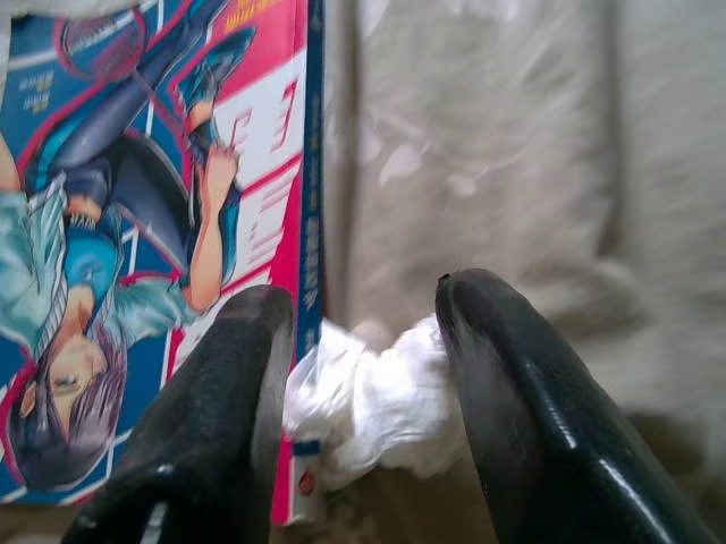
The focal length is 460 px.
(1) Tell me by how much the point at (52, 20) is farther from the camera than the point at (495, 154).
Solution: The point at (52, 20) is farther by 6.4 centimetres.
(2) Where along the depth axis is the point at (376, 523), counting from the camera?
Solution: Somewhere near 14.0 centimetres.
(3) How far is the point at (267, 223) to the point at (376, 523)?
Solution: It comes to 10.2 centimetres.
